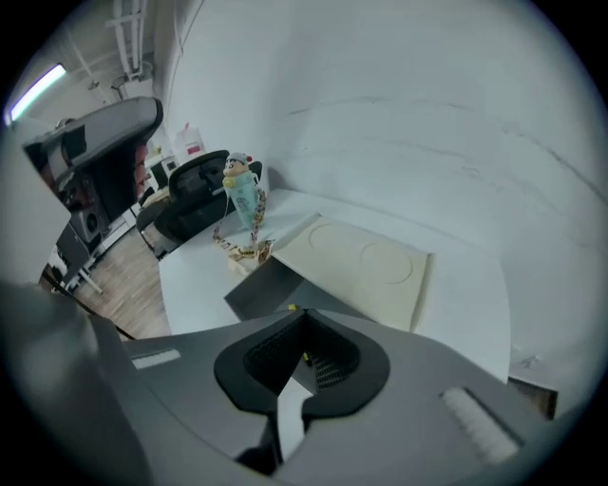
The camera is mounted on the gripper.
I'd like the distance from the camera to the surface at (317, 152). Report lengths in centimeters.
44.3 cm
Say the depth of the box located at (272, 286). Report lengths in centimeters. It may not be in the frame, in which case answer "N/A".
26.3 cm
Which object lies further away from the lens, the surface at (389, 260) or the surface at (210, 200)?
the surface at (210, 200)
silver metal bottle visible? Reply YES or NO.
NO
